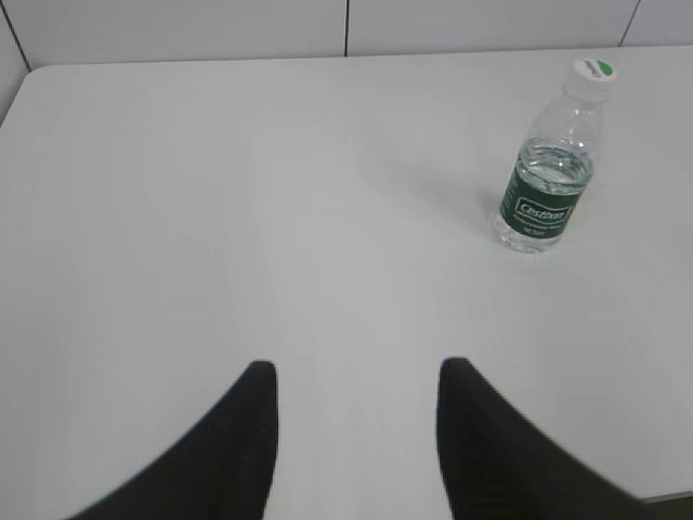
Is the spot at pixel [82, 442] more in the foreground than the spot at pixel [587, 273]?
yes

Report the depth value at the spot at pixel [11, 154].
Its depth is about 22.2 in.

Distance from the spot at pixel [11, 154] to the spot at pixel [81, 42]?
Estimated: 7.3 in.

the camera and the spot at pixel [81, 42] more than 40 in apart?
no

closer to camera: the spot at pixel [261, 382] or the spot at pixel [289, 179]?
Should be the spot at pixel [261, 382].

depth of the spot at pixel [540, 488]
Around 2.8 in.

